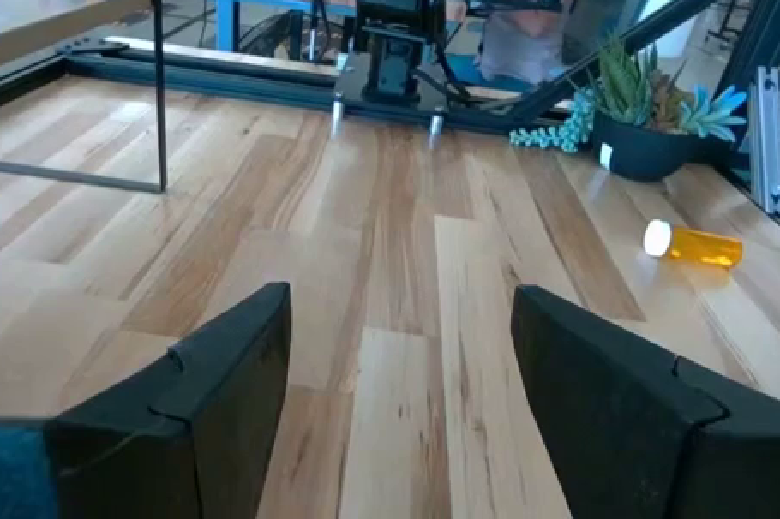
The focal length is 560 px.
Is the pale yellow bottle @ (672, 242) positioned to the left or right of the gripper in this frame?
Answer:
Right
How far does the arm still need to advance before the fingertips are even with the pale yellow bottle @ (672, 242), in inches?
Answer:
About 11.3 inches
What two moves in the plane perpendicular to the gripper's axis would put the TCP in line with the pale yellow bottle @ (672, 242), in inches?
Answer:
Right: 8.8 inches / down: 4.2 inches
